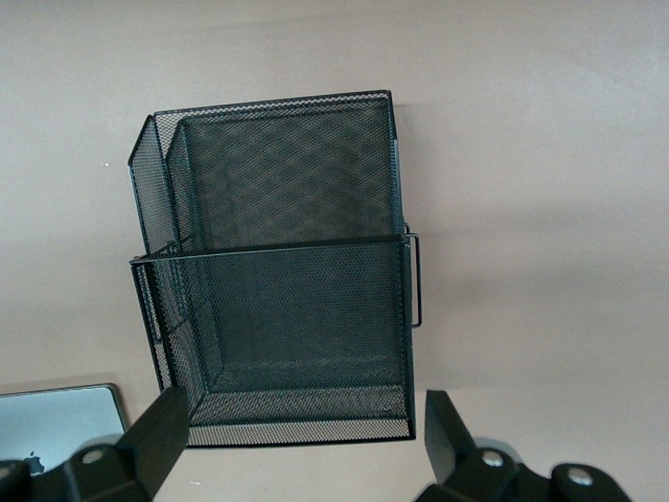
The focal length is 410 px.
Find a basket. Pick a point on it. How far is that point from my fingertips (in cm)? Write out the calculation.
Where the fingertips would meet: at (310, 400), depth: about 16.4 cm
Basket: at (273, 274), depth: about 51.2 cm
Forward = object depth - fingertip depth = 51.2 - 16.4 = 34.8 cm
Right of the fingertips: about -7.0 cm
Down from the fingertips: about -3.2 cm
Total distance = sqrt(forward^2 + right^2 + down^2) = sqrt(34.8^2 + (-7.0)^2 + (-3.2)^2) = 35.6 cm
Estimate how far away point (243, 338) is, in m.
0.534
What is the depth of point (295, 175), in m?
0.488
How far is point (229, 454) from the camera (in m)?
0.589
